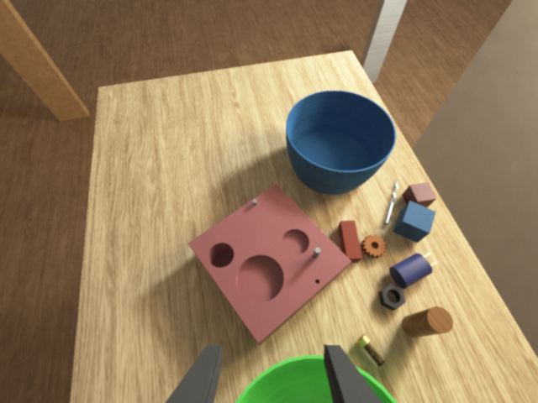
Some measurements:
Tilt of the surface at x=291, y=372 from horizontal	58°
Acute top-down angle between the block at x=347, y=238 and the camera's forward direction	2°
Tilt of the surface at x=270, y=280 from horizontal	0°
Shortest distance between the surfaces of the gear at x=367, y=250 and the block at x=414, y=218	1.0 inches
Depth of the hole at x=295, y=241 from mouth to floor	0.3 inches
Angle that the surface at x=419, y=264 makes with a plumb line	88°
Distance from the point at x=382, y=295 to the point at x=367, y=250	2.3 inches
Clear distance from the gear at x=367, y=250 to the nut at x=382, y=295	1.4 inches
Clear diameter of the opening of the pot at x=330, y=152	5.7 inches
